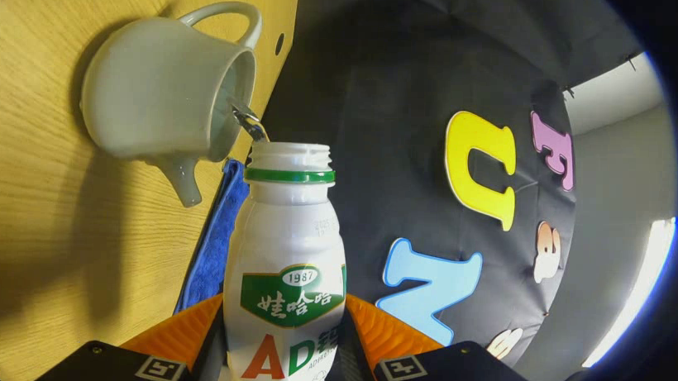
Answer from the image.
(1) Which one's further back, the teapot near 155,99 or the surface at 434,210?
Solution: Probably the surface at 434,210.
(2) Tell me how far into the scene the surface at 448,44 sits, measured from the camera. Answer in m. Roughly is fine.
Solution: Roughly 0.56 meters.
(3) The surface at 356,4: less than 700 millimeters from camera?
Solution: yes
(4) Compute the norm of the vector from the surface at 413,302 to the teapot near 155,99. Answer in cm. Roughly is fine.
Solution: approx 57 centimeters
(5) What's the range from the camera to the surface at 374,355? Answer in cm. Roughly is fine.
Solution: Close to 8 centimeters.
